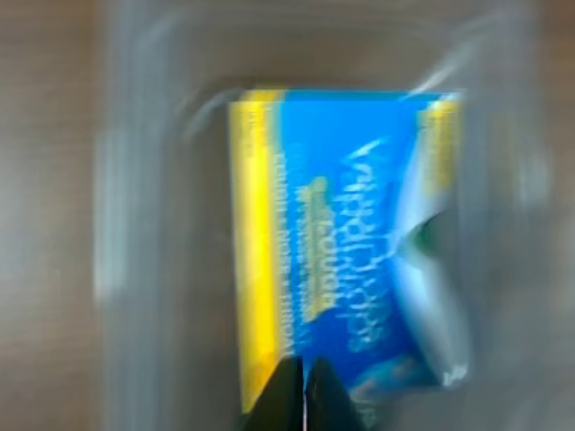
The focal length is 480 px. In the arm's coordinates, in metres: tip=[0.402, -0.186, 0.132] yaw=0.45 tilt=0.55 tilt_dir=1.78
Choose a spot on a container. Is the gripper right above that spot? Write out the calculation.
Container: pixel (236, 19)
Going straight down, the gripper lands at: (277, 325)
Offset right in the image: about -0.018 m
Offset up in the image: about 0.143 m
Image right, in the arm's axes = (cos(yaw), sin(yaw)) = (cos(0.45), sin(0.45)) = (0.900, 0.435)
Image up, in the arm's axes = (-sin(yaw), cos(yaw)) = (-0.435, 0.900)
Move = offset right * image right + offset up * image up = -0.018 * (0.900, 0.435) + 0.143 * (-0.435, 0.900) = (-0.078, 0.121) m
New position = tip + move = (0.402, -0.186) + (-0.078, 0.121) = (0.324, -0.065) m
Length of the move = sqrt((-0.078)^2 + 0.121^2) = 0.144 m
Lined up (within 0.02 m)? 0.144 >= 0.02, so no
